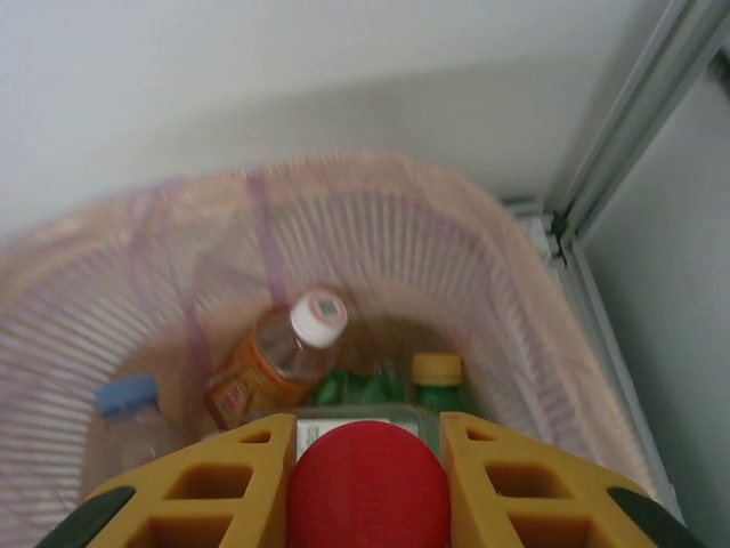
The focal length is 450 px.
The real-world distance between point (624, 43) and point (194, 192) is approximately 0.389 meters.
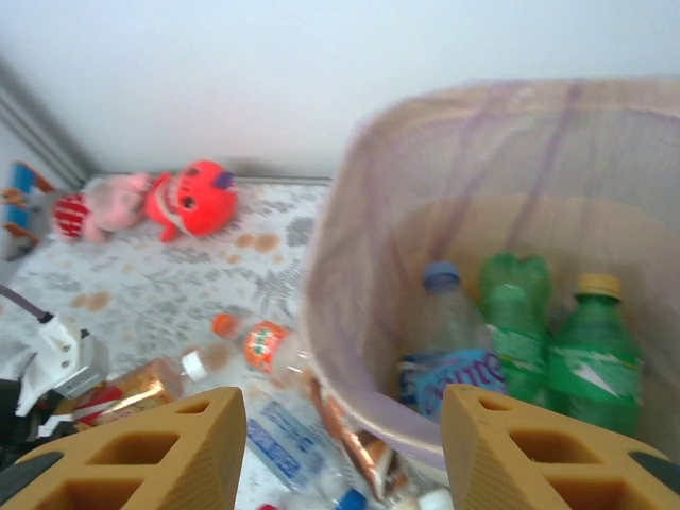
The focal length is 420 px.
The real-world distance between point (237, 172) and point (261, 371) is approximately 0.441 meters.
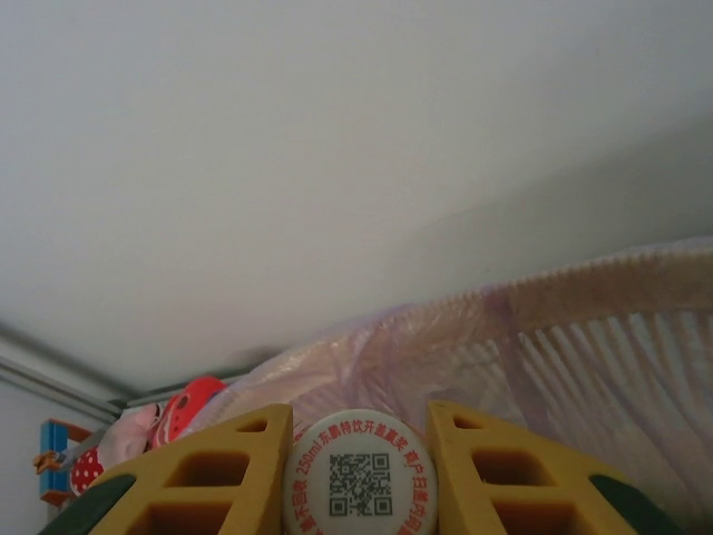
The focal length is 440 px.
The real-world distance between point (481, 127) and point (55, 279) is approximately 0.616 meters.
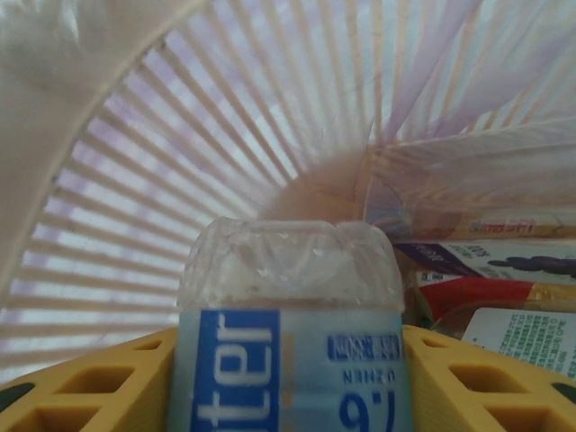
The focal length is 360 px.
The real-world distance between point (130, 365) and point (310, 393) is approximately 0.037 meters.
